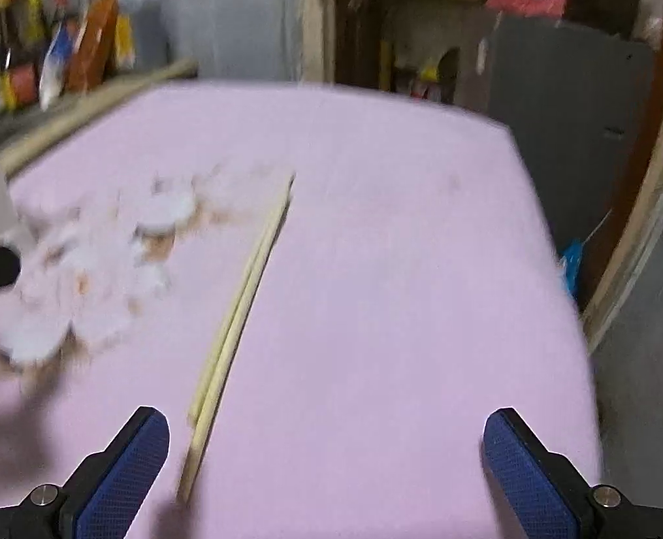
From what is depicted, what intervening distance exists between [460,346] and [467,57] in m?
1.248

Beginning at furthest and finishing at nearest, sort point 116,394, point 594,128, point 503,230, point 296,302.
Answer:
point 594,128, point 503,230, point 296,302, point 116,394

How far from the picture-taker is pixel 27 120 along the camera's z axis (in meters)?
0.510

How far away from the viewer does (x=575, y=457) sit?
0.119 metres

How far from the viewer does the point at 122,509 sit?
0.234ft

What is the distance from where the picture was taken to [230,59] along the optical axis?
66.4 centimetres

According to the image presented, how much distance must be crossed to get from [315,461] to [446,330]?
0.081m

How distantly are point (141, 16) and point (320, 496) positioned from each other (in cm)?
75.7

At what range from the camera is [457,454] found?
12.7 centimetres

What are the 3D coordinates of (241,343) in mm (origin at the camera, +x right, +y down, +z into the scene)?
(-38, 31, 166)

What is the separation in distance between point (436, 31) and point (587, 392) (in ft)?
6.255

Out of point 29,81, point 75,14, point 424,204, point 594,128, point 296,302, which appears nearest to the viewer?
point 296,302

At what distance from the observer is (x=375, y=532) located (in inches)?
4.21

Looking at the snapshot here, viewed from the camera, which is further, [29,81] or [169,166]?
[29,81]

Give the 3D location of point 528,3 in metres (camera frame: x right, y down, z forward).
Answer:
(0.762, -1.044, 1.165)

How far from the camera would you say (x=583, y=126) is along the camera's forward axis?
88.8 cm

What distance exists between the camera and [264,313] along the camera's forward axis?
0.179 m

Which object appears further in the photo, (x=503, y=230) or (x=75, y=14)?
(x=75, y=14)

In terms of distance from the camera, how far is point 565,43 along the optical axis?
0.765m

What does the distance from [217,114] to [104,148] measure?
12.1cm

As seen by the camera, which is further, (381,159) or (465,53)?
(465,53)

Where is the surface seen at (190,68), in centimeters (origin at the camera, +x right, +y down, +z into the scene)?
(-26.3, -38.7, 66.2)

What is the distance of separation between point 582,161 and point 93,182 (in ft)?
3.759
